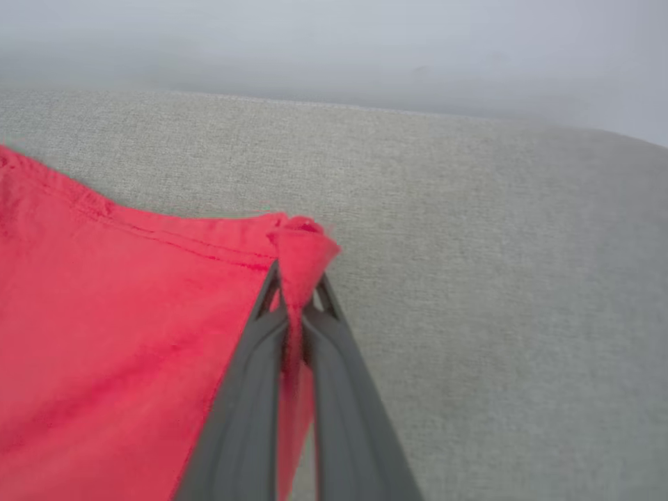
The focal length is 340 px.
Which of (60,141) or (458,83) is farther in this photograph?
(458,83)

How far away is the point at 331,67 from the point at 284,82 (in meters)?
0.061

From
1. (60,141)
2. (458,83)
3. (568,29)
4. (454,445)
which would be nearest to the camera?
(454,445)

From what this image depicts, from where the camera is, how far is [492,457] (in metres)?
0.203

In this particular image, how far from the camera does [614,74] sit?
1.277ft

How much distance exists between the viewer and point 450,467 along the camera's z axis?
7.83 inches

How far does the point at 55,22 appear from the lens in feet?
1.092

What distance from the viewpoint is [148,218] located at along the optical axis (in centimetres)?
22.3

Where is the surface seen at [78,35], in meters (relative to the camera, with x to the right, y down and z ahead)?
(-0.293, -0.250, 0.349)

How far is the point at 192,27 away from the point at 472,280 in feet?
1.215

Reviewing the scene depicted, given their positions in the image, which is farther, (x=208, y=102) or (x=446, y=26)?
(x=446, y=26)

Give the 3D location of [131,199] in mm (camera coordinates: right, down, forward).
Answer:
(-145, -37, 228)

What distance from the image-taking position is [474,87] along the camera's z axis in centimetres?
41.6

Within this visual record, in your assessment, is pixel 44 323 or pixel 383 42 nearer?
pixel 44 323

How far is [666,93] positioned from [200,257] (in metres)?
0.536

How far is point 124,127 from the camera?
253 mm

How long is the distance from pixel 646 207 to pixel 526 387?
0.565 ft

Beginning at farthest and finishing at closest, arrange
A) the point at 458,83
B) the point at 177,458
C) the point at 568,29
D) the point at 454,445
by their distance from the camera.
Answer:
the point at 458,83 → the point at 568,29 → the point at 454,445 → the point at 177,458

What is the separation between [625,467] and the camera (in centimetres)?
21.2

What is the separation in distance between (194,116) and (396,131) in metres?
0.162

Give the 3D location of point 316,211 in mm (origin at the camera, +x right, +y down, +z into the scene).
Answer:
(-13, -28, 239)

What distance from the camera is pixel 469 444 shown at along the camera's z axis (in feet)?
0.667

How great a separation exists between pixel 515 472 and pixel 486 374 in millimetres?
55
